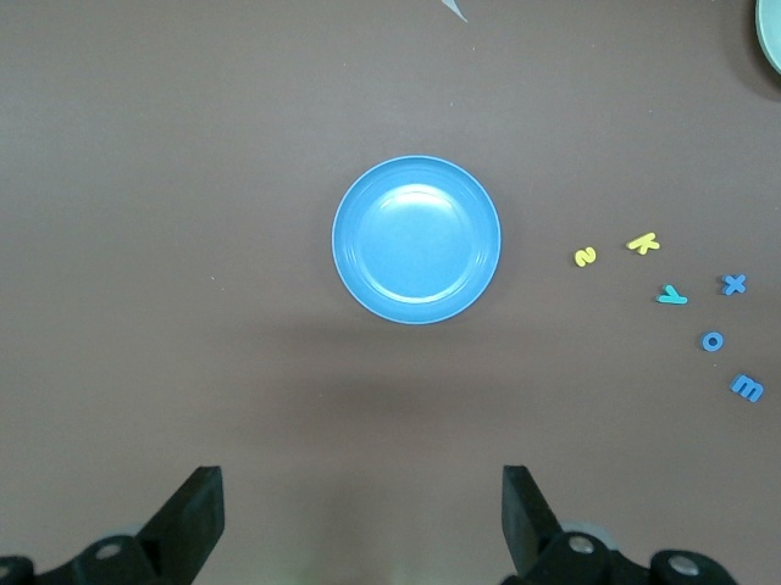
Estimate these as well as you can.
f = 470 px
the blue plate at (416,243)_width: 196 mm
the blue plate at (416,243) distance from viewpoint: 570 mm
